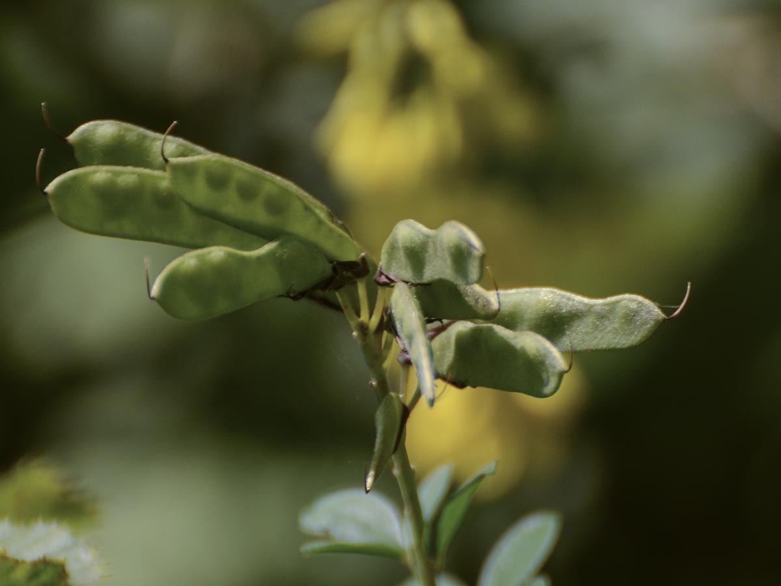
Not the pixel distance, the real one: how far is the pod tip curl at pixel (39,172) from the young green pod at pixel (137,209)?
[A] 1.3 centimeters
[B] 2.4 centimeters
[A]
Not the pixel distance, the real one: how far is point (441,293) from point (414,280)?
0.3 centimeters
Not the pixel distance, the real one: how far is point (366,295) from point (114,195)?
2.6 centimeters
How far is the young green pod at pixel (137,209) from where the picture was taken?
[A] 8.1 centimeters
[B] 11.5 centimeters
[B]
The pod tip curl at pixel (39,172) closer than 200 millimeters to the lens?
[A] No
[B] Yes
[B]
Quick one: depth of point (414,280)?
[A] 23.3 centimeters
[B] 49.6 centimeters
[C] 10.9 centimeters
[C]
